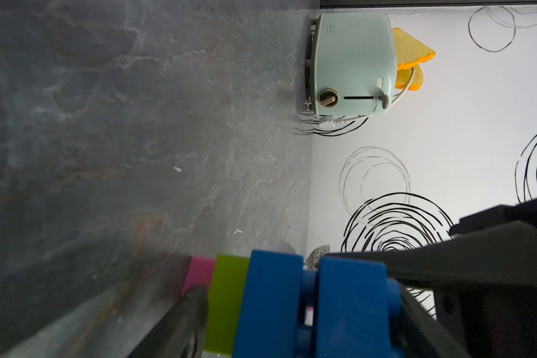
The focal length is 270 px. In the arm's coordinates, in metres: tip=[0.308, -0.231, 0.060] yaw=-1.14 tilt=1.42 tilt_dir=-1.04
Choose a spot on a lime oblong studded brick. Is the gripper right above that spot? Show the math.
Lime oblong studded brick: at (230, 273)
Going straight down, the gripper lands at: (234, 286)
Gap right in the image ≈ 0.003 m
Gap up in the image ≈ 0.002 m
Image right, in the arm's axes = (cos(yaw), sin(yaw)) = (cos(-1.14), sin(-1.14)) = (0.418, -0.909)
Image up, in the arm's axes = (-sin(yaw), cos(yaw)) = (0.909, 0.418)
Move = gap right × image right + gap up × image up = 0.003 × (0.418, -0.909) + 0.002 × (0.909, 0.418) = (0.003, -0.002) m
Goal = tip + move = (0.308, -0.231) + (0.003, -0.002) = (0.311, -0.233) m
Length of the move = √(0.003² + (-0.002)²) = 0.004 m
Lined up (within 0.02 m)? 0.004 < 0.02, so yes
